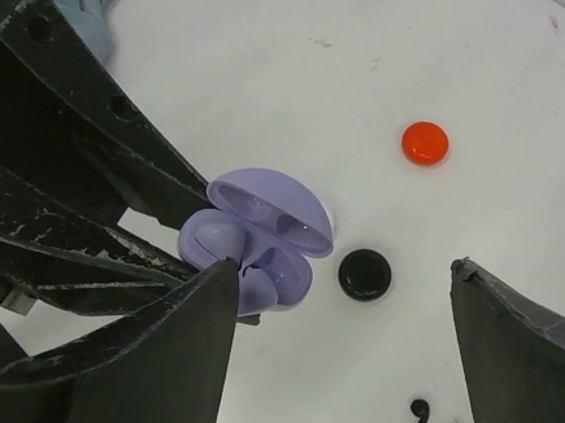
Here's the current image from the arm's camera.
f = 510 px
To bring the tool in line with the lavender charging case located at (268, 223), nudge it left.
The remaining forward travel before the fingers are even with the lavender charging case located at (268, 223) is 1.0 in.
